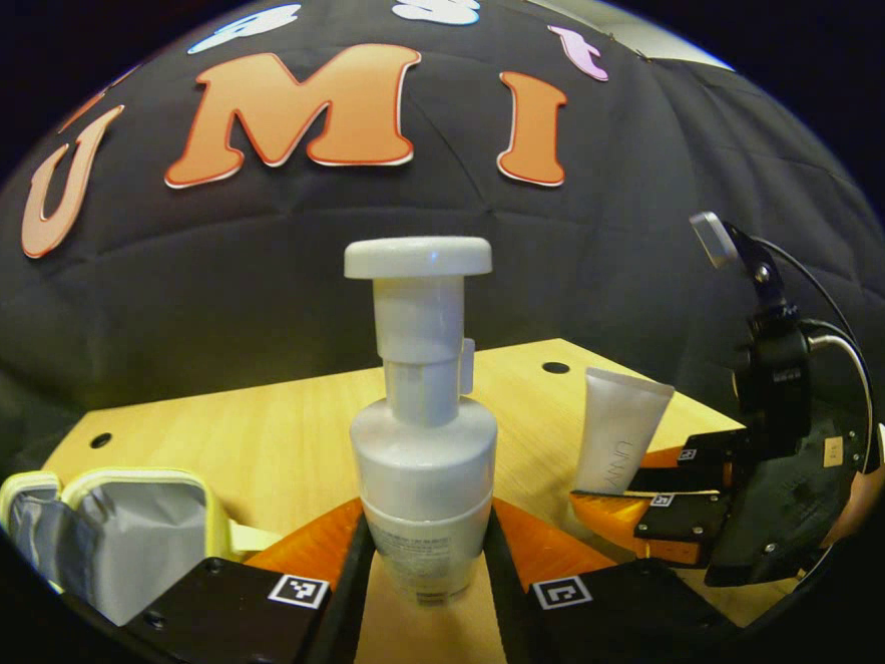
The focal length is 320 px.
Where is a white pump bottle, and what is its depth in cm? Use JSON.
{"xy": [420, 441], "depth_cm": 8.9}
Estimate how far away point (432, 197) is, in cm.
47.2
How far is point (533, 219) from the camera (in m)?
0.559
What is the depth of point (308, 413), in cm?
46.5
